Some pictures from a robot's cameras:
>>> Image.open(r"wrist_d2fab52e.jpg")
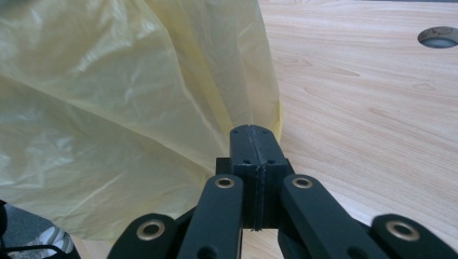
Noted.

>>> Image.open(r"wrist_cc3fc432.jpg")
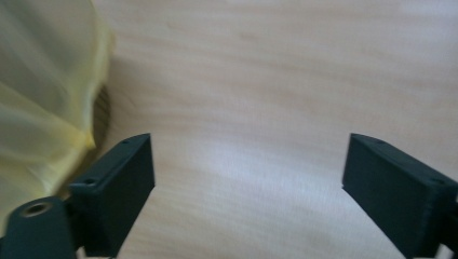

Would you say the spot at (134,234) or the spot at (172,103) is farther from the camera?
The spot at (172,103).

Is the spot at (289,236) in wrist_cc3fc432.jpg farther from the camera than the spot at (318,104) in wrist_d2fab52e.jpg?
No.

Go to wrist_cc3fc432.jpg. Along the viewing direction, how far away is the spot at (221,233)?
16.9 cm.

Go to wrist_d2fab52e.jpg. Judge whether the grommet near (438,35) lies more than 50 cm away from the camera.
No.

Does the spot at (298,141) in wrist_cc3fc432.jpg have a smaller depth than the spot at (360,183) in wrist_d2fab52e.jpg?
Yes.

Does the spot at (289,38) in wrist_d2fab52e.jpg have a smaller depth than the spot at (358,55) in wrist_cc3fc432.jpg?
No.

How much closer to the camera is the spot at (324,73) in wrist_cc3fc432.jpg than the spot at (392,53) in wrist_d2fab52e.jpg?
11.9 cm.

